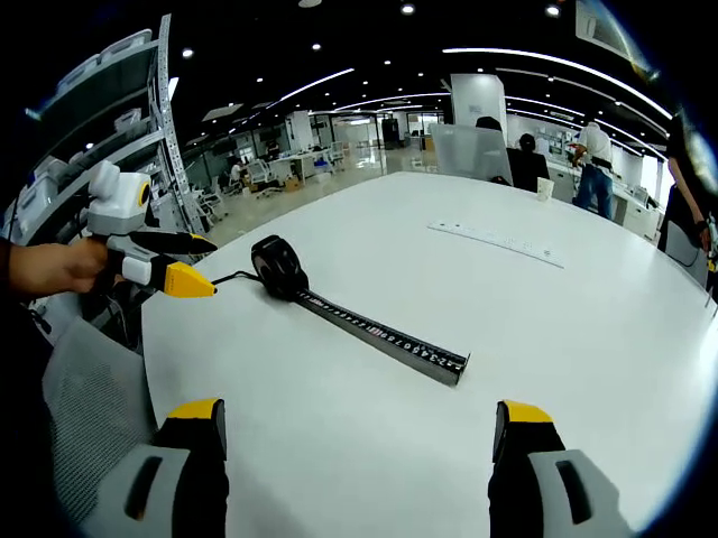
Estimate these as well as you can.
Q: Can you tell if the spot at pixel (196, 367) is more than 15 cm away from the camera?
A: yes
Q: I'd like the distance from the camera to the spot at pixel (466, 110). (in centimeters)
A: It's about 346.3 cm away.
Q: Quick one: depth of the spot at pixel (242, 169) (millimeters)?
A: 4715 mm or so.
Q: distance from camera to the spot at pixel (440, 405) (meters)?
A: The camera is 0.181 m from the spot at pixel (440, 405).
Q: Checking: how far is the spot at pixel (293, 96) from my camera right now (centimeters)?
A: Around 416.1 cm.
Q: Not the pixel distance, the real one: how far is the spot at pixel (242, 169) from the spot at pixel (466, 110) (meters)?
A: approx 5.190 m
